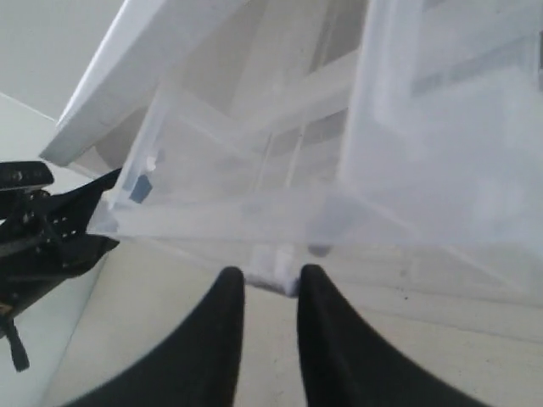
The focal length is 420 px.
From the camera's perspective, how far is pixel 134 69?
0.172m

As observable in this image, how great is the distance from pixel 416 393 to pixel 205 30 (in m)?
0.121

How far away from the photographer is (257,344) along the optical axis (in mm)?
398

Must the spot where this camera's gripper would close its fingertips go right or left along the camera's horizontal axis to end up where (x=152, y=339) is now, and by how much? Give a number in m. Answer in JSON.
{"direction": "left", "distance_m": 0.163}

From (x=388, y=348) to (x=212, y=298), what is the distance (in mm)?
40

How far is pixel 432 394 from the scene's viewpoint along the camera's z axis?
62 mm

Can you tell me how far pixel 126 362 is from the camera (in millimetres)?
618

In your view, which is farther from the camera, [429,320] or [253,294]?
[253,294]

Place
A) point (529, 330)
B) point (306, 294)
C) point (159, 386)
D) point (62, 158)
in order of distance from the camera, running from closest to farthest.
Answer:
point (159, 386)
point (306, 294)
point (529, 330)
point (62, 158)

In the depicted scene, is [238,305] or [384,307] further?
[384,307]

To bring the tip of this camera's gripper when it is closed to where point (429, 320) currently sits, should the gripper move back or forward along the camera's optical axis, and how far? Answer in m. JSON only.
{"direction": "forward", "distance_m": 0.151}

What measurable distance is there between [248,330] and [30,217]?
0.223 m

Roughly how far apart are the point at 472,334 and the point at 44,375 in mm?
831

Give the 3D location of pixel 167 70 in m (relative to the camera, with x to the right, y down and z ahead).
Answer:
(-0.041, -0.046, 0.168)

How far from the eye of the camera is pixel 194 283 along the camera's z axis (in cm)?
56.2

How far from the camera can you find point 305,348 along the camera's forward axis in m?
0.096

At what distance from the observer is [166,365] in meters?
0.070

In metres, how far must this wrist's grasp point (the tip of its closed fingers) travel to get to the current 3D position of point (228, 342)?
0.029

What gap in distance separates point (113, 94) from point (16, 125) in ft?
2.662

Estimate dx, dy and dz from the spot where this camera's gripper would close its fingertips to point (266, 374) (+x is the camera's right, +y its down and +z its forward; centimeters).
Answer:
(-0.2, 13.4, 24.9)

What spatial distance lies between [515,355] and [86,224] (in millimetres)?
293

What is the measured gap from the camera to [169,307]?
23.25 inches

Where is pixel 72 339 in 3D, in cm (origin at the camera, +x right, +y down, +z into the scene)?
(-41.2, 32.1, 88.1)

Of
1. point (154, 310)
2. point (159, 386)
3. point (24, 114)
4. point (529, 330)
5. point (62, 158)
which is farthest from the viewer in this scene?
point (24, 114)

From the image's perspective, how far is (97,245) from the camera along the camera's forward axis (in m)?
0.326

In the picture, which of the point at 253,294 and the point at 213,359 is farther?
the point at 253,294

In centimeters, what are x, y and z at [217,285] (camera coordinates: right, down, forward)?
(-1.3, 2.4, 10.3)
